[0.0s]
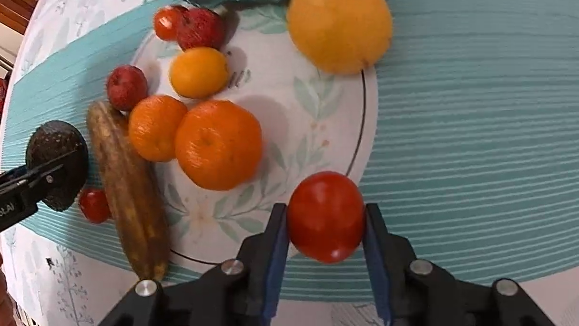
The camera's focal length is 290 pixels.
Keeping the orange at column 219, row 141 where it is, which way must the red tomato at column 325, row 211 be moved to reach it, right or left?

Left

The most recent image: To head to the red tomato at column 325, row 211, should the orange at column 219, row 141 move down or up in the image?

Down

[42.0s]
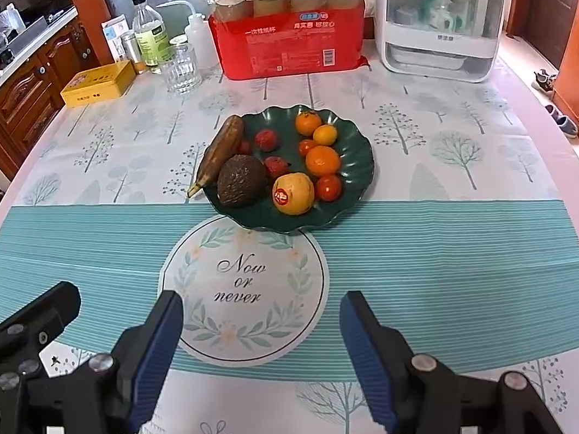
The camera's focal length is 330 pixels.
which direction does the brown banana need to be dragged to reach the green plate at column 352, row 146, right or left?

Right

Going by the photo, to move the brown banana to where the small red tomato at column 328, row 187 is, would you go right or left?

Right

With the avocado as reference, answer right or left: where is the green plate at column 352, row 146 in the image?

Right

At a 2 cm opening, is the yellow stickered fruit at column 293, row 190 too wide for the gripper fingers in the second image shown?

Yes

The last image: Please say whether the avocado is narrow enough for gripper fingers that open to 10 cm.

Yes

